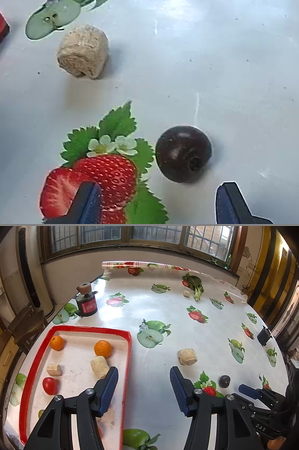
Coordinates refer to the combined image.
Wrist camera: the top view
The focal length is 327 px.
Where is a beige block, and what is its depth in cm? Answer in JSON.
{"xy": [83, 52], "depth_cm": 20.0}
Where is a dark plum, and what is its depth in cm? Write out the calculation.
Position in the image: (183, 153)
Edges: (169, 180), (195, 127)
Span in pixels = sqrt((195 - 169)^2 + (180 - 127)^2) = 59 px
Real span: about 2.8 cm
Depth = focal length * real span / span in pixels = 327 * 2.8 / 59 = 15.5 cm
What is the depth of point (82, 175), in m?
0.178
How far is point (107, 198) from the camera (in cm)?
16.7
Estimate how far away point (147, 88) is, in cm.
20.5
